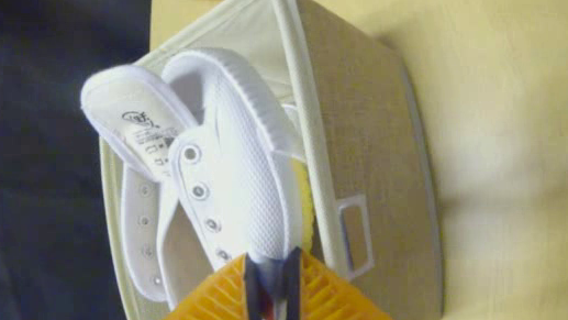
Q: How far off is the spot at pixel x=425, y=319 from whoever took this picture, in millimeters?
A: approx. 223 mm
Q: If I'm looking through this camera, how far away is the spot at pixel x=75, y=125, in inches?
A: approx. 20.4 in
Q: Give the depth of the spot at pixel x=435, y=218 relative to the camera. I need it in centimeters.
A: approx. 26.6 cm
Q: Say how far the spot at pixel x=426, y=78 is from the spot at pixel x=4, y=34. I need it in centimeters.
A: approx. 60.1 cm
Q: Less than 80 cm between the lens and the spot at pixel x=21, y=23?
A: yes
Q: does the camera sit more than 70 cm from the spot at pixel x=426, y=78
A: no
